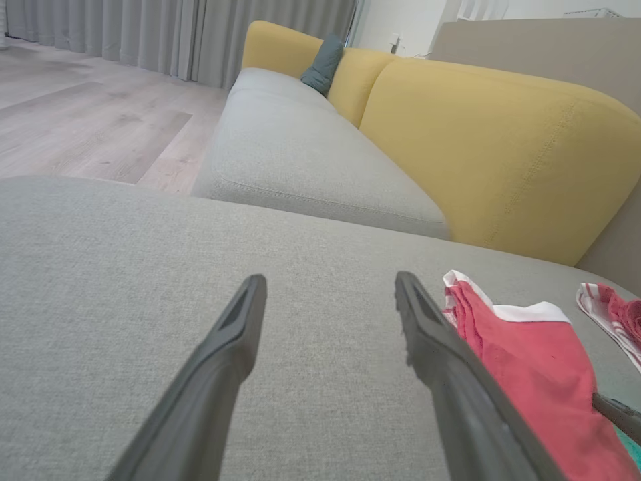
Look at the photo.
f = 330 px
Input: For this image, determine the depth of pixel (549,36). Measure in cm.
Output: About 100.6 cm.
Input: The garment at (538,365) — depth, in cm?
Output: About 22.7 cm.
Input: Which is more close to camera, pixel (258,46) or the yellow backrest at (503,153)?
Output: The yellow backrest at (503,153).
